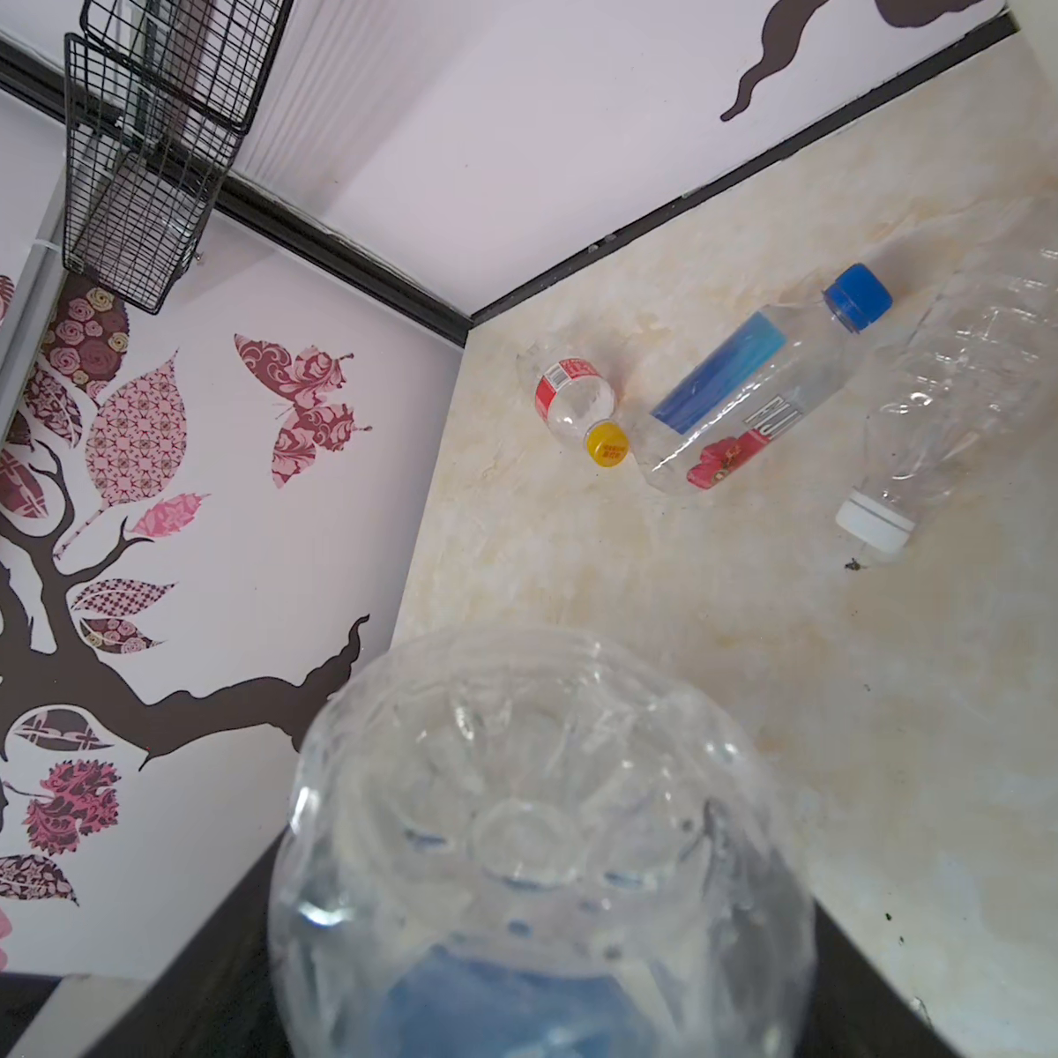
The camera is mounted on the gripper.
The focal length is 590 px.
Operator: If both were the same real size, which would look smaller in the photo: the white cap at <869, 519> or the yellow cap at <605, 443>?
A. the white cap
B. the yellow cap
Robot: B.
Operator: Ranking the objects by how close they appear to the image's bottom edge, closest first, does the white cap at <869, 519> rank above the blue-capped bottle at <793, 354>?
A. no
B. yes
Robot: B.
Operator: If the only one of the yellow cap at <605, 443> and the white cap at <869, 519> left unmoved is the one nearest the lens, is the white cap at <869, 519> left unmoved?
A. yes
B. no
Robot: A.
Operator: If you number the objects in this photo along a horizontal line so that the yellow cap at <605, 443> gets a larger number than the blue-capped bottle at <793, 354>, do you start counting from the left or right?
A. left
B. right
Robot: B.
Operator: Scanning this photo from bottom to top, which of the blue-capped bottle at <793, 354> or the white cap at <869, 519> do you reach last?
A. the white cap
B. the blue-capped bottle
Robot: B.
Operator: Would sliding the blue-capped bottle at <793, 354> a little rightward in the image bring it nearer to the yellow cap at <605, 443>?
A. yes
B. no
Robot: B.
